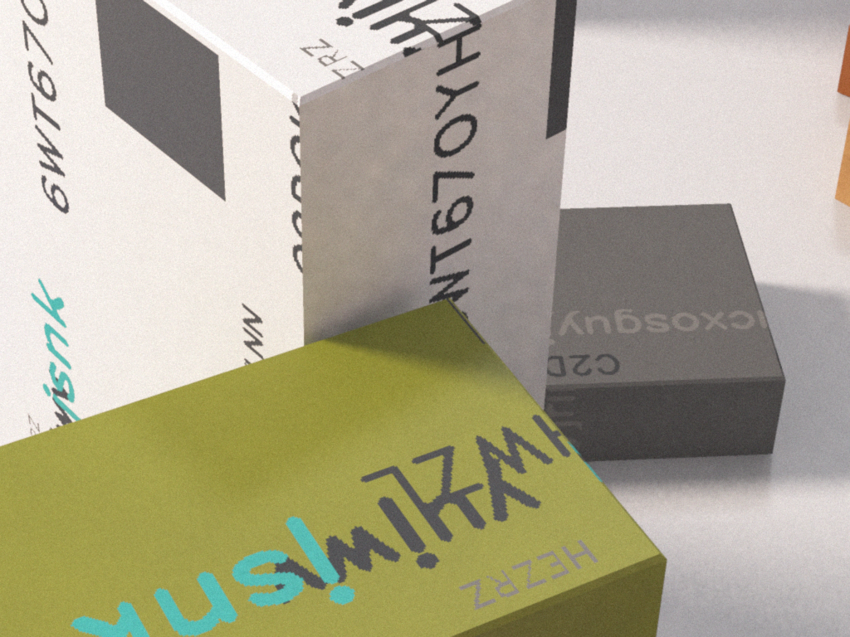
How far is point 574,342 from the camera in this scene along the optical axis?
0.54 m

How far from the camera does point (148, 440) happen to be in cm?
30.6

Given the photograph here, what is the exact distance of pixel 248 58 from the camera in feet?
0.99

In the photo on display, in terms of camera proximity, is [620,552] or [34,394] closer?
[620,552]

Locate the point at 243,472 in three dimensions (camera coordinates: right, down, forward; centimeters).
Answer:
(-2.6, 2.2, 30.1)

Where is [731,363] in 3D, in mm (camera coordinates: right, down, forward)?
(78, 11, 536)

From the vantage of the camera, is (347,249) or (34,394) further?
(34,394)

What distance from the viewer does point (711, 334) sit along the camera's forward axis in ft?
1.79

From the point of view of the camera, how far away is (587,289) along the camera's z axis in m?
0.56

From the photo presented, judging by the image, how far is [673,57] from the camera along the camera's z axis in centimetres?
69.1

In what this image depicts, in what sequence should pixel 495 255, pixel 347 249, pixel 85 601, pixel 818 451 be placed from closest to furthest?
pixel 85 601, pixel 347 249, pixel 495 255, pixel 818 451

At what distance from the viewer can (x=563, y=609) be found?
28.6cm

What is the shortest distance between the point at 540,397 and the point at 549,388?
14.9 cm

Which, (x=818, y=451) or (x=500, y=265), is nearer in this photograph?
(x=500, y=265)

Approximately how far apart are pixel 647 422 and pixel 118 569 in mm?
271

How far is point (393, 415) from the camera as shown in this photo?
31.1 cm

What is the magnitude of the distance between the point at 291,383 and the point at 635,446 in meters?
0.24

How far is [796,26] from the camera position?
70.7 centimetres

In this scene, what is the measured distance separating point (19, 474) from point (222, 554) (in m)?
0.03

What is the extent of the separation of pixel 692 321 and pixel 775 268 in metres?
0.07

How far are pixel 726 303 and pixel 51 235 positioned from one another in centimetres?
22.6

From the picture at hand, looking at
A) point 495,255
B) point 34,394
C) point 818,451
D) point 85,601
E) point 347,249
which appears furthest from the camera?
point 818,451

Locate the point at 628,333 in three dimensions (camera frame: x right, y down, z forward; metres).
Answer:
(0.053, 0.004, 0.544)
